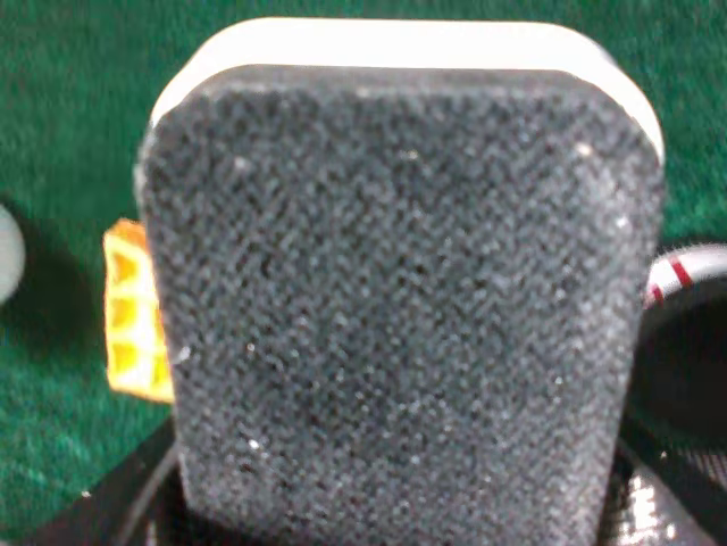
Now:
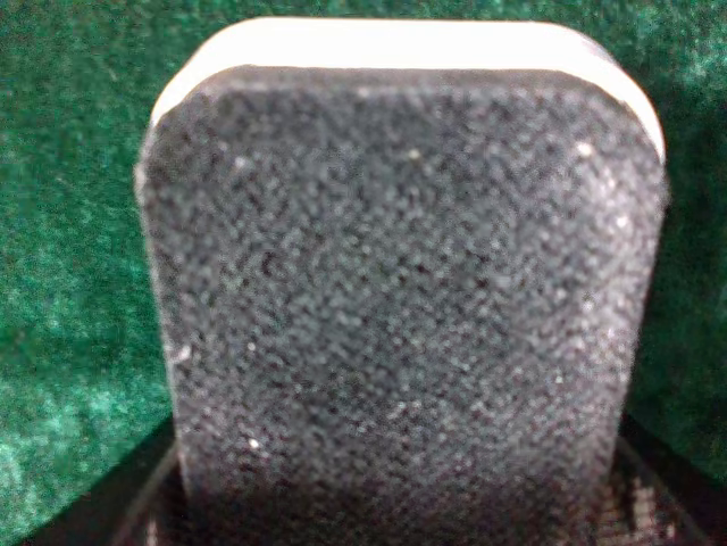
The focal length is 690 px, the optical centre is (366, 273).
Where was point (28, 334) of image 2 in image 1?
hidden
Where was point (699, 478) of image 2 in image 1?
on the gripper
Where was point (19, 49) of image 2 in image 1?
out of view
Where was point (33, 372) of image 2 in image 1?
hidden
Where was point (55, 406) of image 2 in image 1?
hidden
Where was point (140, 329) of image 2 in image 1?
hidden
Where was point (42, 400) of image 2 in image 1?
hidden
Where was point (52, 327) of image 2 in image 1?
hidden
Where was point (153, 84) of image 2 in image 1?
out of view
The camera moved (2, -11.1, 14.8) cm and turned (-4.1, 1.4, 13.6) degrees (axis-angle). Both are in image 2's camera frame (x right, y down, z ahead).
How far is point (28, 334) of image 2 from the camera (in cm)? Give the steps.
Match in image 1: hidden, so can't triangulate
Estimated depth ≈ 16.6 cm
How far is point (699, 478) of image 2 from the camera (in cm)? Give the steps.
Match in image 1: it moves with the camera, so can't triangulate
Estimated depth ≈ 9.2 cm
